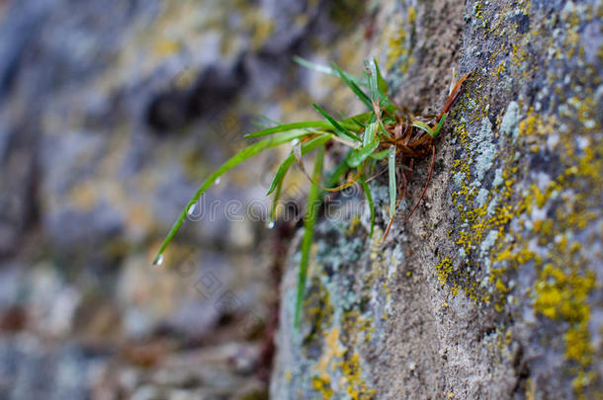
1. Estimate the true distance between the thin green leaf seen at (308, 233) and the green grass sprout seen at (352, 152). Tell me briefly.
Close to 0.031 meters.
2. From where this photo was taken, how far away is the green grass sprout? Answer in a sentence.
It's roughly 0.149 meters from the lens.
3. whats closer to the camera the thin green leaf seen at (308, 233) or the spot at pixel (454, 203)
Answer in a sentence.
The spot at pixel (454, 203) sits closer.
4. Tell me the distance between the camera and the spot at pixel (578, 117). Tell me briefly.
About 0.103 meters from the camera.
